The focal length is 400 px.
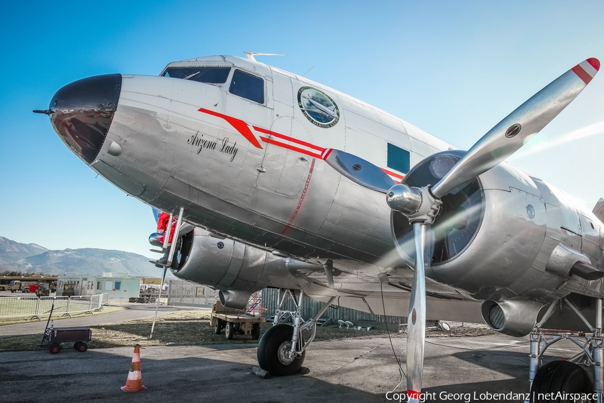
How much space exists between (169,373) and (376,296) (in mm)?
4955

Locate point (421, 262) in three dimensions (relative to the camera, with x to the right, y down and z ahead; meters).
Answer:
(1.44, 0.74, 4.84)

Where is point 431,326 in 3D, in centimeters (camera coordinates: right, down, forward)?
(727, 701, 2250)

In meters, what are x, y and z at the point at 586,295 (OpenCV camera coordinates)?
(4.12, 1.36, 5.82)

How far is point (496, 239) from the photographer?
4.62 m

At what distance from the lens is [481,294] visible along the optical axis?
5215 mm

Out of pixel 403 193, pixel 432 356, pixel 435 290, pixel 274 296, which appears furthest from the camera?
pixel 274 296

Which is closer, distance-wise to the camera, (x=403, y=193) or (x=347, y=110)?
(x=403, y=193)

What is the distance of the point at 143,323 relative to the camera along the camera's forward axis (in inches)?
816

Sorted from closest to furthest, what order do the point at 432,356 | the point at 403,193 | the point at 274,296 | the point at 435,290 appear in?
the point at 403,193 → the point at 435,290 → the point at 432,356 → the point at 274,296

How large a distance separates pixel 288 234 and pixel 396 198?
6.73 ft

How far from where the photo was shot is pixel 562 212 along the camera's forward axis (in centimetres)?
536

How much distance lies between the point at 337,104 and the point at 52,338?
10144 mm

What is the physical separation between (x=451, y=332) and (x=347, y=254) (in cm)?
1781

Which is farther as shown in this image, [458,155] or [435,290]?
[435,290]

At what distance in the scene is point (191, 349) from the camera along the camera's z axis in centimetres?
1282

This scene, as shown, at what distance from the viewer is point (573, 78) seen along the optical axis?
4.41 m

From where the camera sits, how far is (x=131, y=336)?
1577 centimetres

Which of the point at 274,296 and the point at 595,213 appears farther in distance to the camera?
the point at 274,296

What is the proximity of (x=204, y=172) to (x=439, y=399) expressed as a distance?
5864 mm

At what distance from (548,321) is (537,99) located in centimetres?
466

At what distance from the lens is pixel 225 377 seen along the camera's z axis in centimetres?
870

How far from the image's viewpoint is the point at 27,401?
6.47 meters
